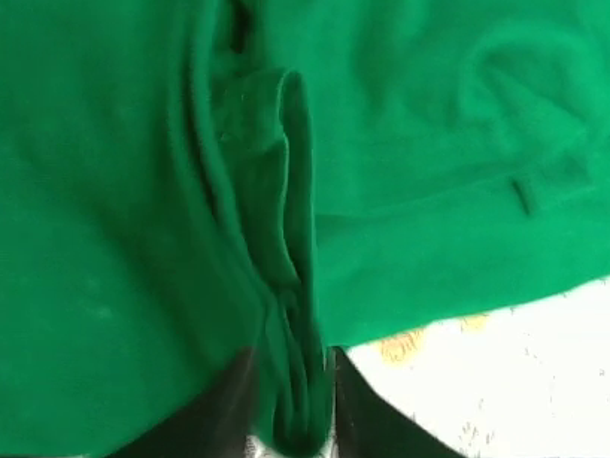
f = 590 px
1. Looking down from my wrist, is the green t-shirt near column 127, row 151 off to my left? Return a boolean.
True
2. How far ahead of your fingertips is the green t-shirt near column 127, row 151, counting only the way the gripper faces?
Around 1.9in forward.
